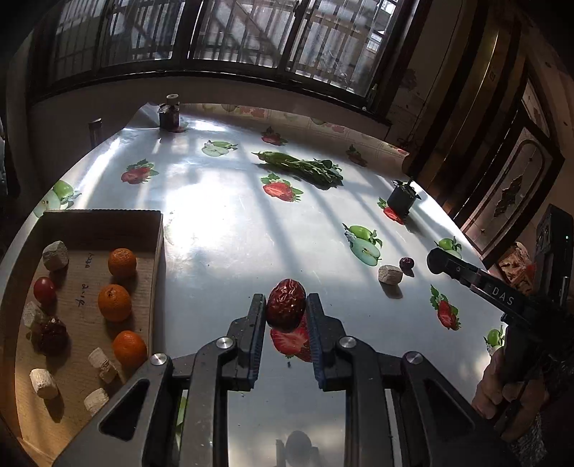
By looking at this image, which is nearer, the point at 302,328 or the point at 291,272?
the point at 302,328

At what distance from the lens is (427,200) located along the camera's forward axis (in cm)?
53.8

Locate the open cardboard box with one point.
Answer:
(157,230)

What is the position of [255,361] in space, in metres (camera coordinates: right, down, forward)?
(-0.011, 0.042, 0.069)

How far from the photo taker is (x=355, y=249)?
32.8 cm

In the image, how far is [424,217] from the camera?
1.633 ft

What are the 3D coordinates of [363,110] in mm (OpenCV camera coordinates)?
(470, -802, 1115)

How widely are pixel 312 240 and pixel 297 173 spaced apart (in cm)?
19.7

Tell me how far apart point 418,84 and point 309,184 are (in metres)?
1.357

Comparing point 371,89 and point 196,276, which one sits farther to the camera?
point 371,89

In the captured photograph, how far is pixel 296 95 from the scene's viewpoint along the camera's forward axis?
1.023 meters

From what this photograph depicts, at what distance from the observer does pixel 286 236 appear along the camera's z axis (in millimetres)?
306

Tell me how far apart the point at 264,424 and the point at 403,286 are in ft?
0.886

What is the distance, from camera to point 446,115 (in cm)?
96.3

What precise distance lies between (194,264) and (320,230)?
0.626 feet

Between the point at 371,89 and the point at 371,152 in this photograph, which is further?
the point at 371,89

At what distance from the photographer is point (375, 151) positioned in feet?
2.095

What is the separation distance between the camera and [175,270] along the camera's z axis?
221 mm

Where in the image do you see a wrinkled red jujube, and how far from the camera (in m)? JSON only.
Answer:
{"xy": [286, 304], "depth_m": 0.106}
